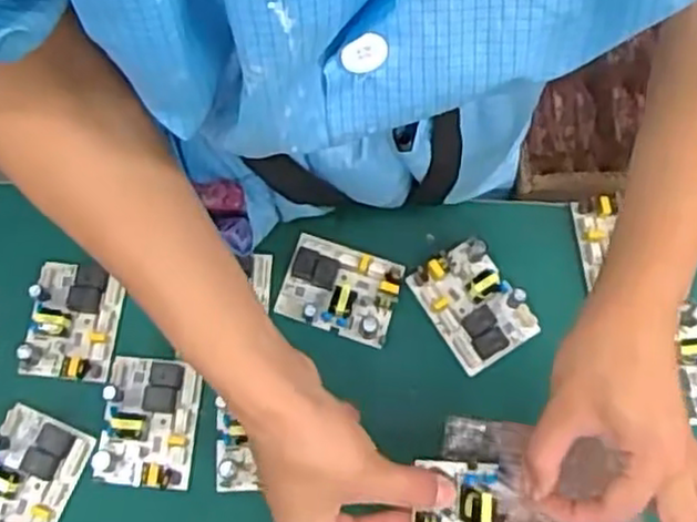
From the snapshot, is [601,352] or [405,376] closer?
[601,352]

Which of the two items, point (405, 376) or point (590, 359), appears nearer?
point (590, 359)

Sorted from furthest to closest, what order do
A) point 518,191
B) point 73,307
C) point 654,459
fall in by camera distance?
point 518,191 → point 73,307 → point 654,459

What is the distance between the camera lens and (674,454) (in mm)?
423

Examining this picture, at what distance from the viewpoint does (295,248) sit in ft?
1.90

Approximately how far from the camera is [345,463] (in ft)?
1.36

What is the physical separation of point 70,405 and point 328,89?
323 mm

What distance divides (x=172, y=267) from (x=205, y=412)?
0.20 meters

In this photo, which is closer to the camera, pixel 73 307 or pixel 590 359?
pixel 590 359

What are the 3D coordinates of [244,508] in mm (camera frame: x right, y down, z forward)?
(-70, 160, 542)

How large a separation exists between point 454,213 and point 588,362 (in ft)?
0.62

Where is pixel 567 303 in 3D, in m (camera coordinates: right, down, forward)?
(0.158, 0.026, 0.581)

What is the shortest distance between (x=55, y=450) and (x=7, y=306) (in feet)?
0.37

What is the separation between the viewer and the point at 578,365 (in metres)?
0.43

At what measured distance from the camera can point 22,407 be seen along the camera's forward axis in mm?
539

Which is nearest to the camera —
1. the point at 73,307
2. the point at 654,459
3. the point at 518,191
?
the point at 654,459

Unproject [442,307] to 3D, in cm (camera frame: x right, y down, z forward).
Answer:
(6.6, 3.0, 56.8)

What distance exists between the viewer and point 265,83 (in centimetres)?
28.3

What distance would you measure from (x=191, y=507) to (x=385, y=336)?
0.17 metres

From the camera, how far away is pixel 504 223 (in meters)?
0.59

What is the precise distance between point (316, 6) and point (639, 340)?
26.4 cm

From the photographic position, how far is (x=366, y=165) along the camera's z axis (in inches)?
18.09

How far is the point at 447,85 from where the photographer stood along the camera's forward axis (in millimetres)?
332
